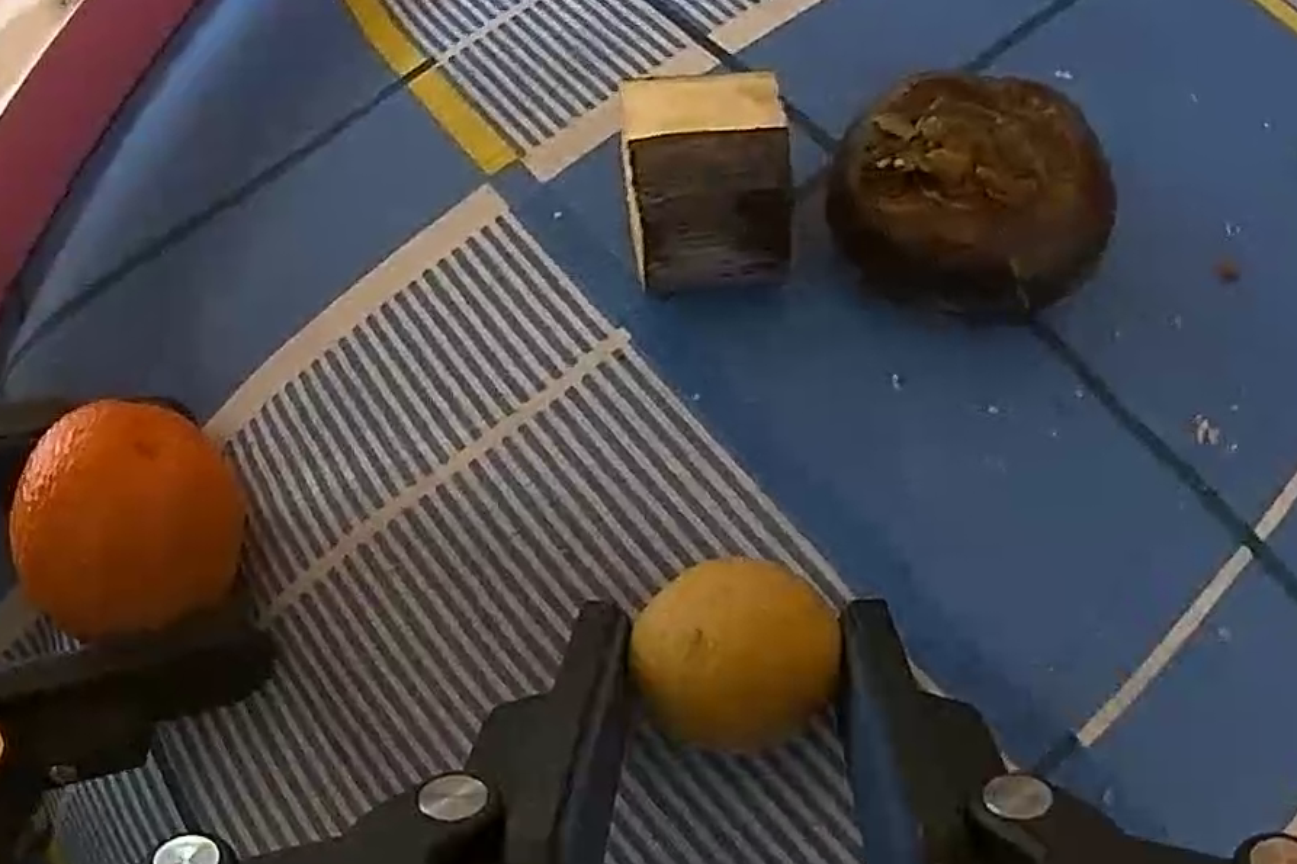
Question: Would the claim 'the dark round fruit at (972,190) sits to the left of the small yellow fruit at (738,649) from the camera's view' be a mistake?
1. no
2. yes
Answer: 2. yes

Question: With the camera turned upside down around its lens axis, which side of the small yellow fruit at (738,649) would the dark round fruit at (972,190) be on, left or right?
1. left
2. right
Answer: 1. left

